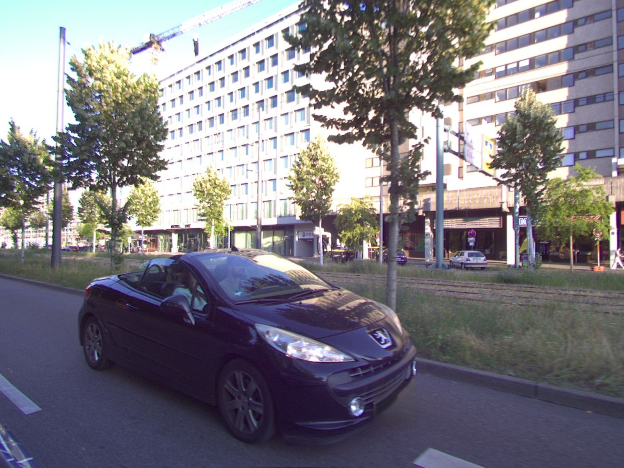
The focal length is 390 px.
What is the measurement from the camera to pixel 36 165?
1873cm

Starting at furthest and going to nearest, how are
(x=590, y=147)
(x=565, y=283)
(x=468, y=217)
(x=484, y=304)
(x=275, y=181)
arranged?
(x=275, y=181)
(x=590, y=147)
(x=468, y=217)
(x=565, y=283)
(x=484, y=304)

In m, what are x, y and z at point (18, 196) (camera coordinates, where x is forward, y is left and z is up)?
(19.09, 14.70, 1.81)

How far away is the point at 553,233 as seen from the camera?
26.6m

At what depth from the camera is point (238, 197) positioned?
5735 centimetres

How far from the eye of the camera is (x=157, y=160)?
12.7 metres

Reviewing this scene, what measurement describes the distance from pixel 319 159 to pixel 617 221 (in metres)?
24.4

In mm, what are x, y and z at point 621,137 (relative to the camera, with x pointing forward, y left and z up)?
(39199, -30553, 9301)

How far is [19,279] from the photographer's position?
553 inches

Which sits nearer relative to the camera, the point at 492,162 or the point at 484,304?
the point at 484,304

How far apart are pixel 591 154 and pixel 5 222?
78.0 m

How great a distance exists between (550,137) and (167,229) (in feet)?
212

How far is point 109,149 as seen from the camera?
38.5 ft

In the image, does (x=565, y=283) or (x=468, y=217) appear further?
(x=468, y=217)

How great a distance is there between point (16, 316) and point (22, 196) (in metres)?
14.4

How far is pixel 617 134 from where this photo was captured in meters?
39.1

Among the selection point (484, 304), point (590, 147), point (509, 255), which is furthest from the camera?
point (590, 147)

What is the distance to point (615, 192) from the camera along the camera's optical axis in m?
28.8

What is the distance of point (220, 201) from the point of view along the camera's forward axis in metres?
27.3

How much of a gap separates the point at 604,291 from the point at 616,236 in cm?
2332

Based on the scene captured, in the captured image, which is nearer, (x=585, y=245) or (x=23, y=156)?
(x=23, y=156)

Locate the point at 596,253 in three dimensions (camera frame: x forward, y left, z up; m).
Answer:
(34.11, -24.42, -1.62)

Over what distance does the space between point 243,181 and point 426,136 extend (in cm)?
5240
